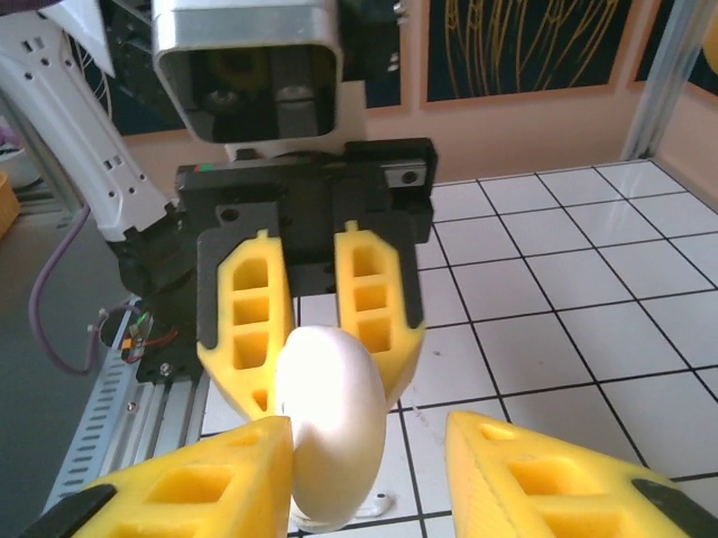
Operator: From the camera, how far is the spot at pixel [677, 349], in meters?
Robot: 0.466 meters or so.
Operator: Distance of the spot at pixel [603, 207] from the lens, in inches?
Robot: 26.0 inches from the camera.
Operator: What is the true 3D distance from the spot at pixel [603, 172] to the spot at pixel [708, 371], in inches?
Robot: 15.8 inches or so.
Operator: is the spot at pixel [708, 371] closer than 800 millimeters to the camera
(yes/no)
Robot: Yes.
